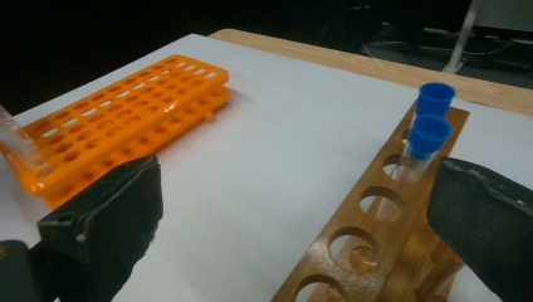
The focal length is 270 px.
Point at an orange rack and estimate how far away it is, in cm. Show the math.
Location: (109, 128)
Endpoints: (18, 179), (214, 66)
Size in pixels = sqrt((214 - 18)^2 + (179 - 66)^2) = 226 px
Actual size ≈ 23.8 cm
Depth = focal length * actual size / size in pixels = 270 * 23.8 / 226 = 28.4 cm
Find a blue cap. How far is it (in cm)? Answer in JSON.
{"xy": [435, 92], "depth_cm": 14.2}
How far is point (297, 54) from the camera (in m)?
0.514
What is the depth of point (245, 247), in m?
0.224
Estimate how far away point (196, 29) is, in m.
1.381
